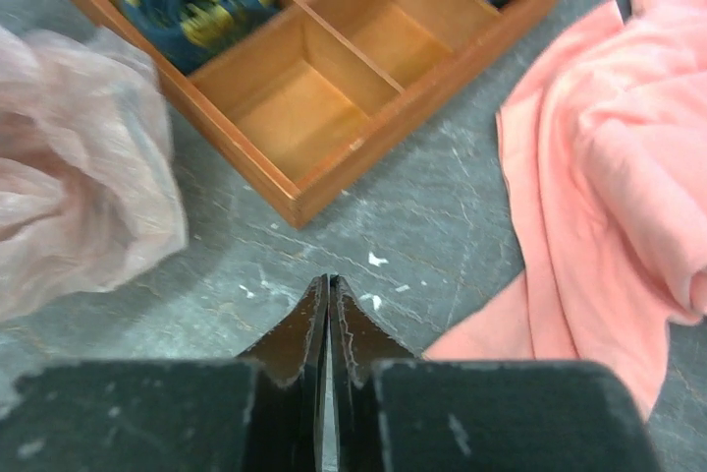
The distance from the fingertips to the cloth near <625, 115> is 21.7 cm.
